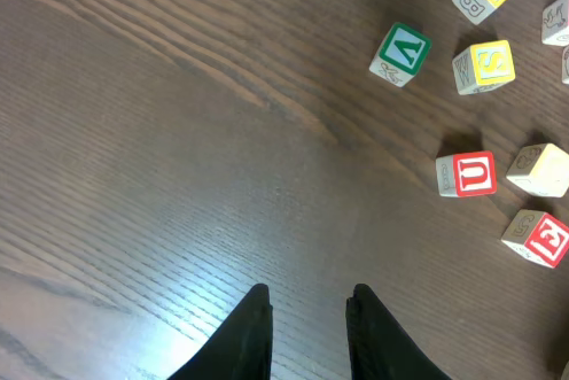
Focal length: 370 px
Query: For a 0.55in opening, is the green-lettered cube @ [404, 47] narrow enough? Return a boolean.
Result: false
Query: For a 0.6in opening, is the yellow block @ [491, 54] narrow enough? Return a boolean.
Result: false
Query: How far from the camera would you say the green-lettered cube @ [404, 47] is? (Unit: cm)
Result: 26.3cm
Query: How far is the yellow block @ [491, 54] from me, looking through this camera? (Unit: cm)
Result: 26.6cm
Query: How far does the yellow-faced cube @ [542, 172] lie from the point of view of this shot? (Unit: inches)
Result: 10.5in
